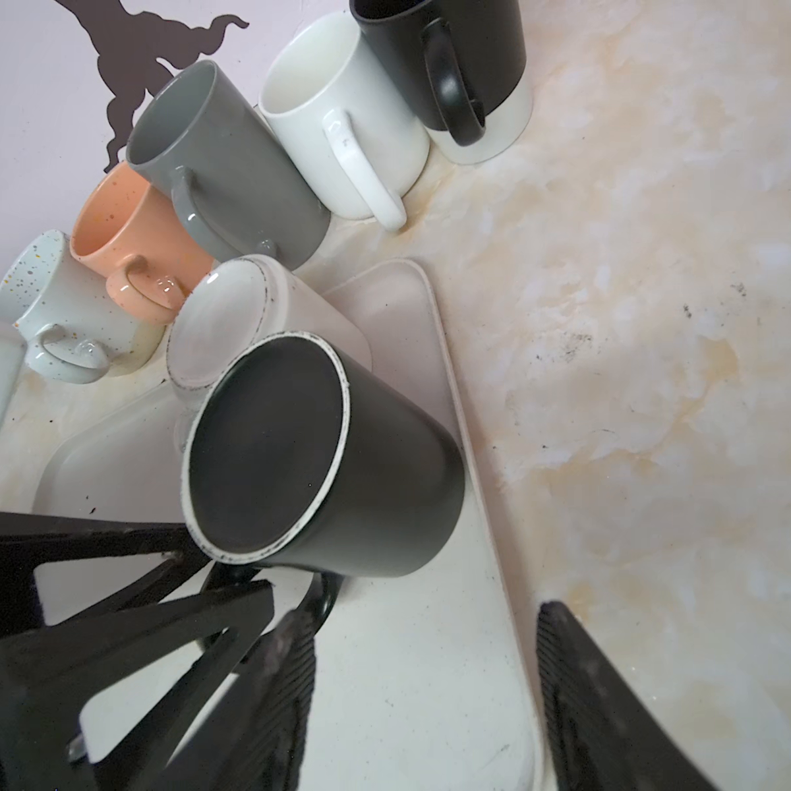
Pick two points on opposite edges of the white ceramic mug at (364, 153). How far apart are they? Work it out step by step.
True size ≈ 14.0 cm
Opposite edges: (291, 41), (406, 218)
Size in the image = √((406 − 291)² + (218 − 41)²) = 211 px
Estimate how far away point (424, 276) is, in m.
0.27
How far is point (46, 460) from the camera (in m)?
0.41
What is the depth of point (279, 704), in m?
0.07
